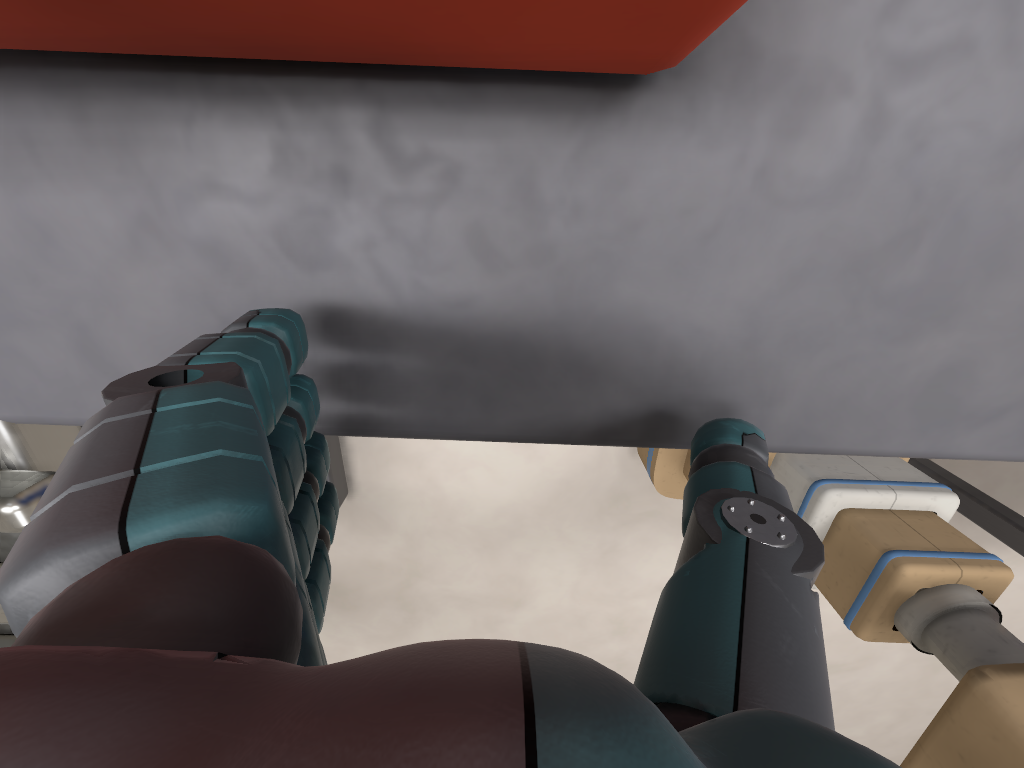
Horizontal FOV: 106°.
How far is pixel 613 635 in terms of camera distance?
181.1cm

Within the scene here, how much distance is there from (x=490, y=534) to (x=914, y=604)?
122.7cm

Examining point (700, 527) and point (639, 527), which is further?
point (639, 527)

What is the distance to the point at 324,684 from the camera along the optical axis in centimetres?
3.2

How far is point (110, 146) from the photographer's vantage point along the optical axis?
151mm

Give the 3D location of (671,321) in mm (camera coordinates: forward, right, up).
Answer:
(177, 74, 29)

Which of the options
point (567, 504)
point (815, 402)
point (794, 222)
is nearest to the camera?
point (794, 222)

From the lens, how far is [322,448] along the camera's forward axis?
170 mm

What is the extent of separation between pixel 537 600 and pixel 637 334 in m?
1.831

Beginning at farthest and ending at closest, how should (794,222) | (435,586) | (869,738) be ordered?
1. (869,738)
2. (435,586)
3. (794,222)

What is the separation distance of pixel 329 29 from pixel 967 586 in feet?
3.229

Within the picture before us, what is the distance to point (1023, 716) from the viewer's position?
1.312 ft

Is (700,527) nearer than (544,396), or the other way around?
(700,527)

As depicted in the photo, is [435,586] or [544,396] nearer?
[544,396]

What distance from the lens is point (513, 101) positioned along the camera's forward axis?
143 millimetres

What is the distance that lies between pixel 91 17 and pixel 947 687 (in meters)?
3.381

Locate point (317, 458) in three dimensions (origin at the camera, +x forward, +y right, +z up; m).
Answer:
(0.162, -0.082, -0.031)

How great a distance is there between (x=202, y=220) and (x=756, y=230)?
0.765 feet

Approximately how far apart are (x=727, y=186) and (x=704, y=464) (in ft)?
0.364

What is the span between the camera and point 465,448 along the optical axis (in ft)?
4.552

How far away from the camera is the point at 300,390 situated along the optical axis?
0.499ft

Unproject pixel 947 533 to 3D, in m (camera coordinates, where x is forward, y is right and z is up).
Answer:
(0.651, 0.740, -0.254)

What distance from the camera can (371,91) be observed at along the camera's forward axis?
14.3cm
